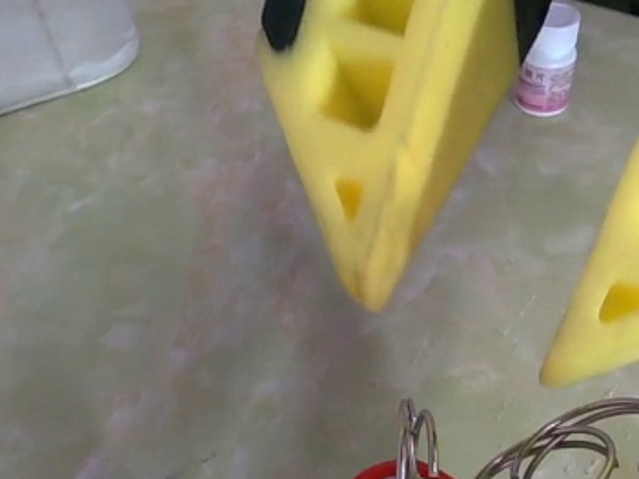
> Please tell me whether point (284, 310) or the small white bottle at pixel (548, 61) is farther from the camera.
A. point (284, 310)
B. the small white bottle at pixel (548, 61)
B.
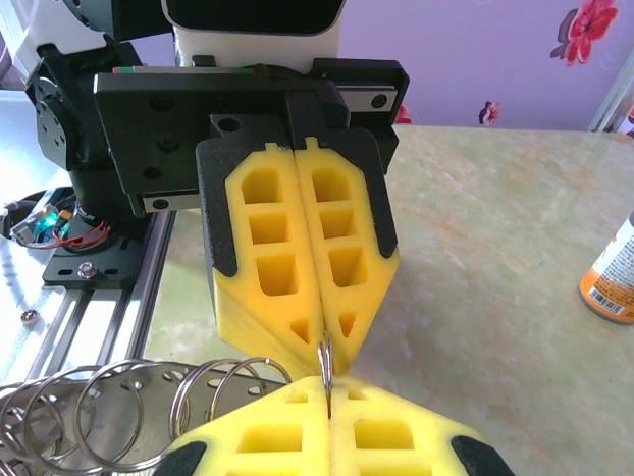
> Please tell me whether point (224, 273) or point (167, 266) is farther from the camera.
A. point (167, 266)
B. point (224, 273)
A.
